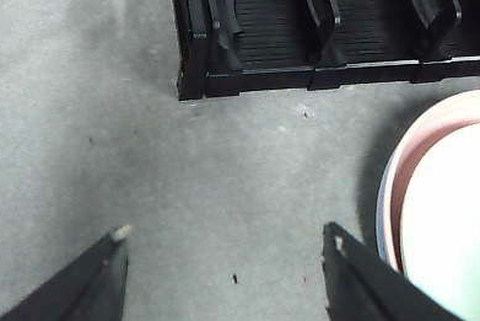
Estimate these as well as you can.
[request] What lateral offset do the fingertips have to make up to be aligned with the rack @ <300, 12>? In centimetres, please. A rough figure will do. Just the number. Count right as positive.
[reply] 5
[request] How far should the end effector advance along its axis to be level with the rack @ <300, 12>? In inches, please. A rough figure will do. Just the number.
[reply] 12
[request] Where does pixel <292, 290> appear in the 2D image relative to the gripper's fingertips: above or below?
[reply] below
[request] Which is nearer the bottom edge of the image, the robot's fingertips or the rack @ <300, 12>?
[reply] the robot's fingertips
